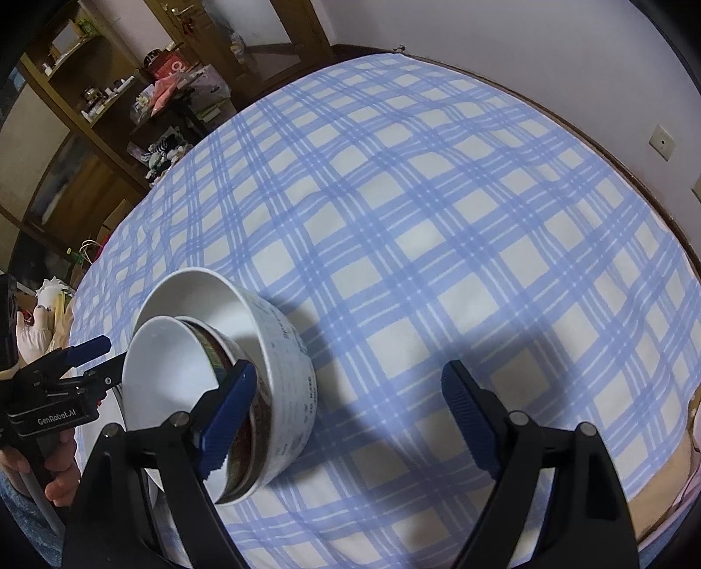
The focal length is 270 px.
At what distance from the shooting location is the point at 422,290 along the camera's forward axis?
0.529 ft

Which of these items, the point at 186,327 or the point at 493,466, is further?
the point at 186,327

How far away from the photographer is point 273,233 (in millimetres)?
216

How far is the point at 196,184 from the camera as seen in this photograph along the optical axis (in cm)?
30.6

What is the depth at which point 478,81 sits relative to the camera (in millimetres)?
248

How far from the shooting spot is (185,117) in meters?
1.10

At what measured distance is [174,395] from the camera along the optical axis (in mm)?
154

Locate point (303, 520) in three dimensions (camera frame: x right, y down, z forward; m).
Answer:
(-0.031, 0.157, 0.133)

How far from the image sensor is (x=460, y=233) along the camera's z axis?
166 millimetres

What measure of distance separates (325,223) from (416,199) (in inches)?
2.77

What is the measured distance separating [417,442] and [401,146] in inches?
8.94

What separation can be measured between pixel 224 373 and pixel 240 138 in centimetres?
33.9

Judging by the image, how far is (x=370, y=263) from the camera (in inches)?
7.00

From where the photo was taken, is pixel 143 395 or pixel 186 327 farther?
pixel 143 395

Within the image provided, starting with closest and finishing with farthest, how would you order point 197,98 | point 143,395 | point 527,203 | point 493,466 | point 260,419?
point 493,466 < point 260,419 < point 143,395 < point 527,203 < point 197,98

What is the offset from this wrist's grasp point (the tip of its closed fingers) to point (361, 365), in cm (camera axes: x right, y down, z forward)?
(0.6, 0.8, 2.7)

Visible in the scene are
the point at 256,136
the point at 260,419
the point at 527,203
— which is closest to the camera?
the point at 260,419

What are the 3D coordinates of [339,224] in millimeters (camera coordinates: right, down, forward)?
(-7, -49, 195)

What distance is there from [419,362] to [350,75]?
0.40 m

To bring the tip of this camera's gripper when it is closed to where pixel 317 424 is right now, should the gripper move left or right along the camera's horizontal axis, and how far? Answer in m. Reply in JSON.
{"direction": "left", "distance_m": 0.021}

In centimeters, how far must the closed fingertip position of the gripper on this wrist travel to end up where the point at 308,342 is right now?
5.2

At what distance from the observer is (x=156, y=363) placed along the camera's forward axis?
14.6 cm

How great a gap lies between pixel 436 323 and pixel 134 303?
33.4 centimetres

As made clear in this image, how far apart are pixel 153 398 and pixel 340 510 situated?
0.15 metres

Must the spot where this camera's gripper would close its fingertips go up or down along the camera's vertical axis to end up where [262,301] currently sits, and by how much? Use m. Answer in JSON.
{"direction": "up", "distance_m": 0.030}

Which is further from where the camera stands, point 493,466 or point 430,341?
point 430,341

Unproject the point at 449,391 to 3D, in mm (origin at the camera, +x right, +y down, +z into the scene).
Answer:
(41, 41, 99)
